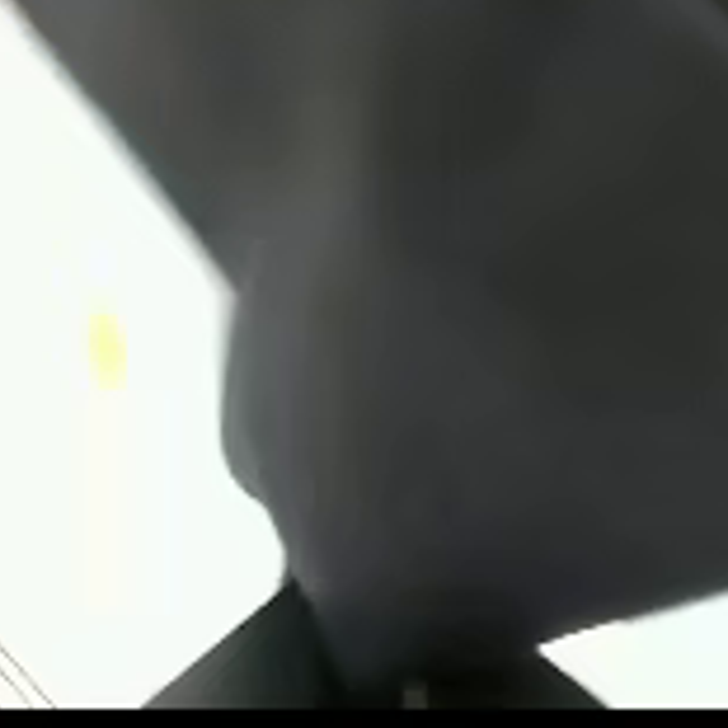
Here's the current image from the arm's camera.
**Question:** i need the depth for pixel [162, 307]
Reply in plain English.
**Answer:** 39.7 cm, roughly.

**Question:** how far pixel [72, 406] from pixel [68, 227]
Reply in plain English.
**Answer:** Approximately 7.8 cm.

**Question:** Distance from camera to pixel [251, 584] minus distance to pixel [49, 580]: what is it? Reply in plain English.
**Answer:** Approximately -12.8 cm.

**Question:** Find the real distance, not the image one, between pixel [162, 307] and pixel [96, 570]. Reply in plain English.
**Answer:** They're about 14.3 cm apart.

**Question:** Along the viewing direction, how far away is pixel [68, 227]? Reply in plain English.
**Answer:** I'd estimate 43.9 cm.

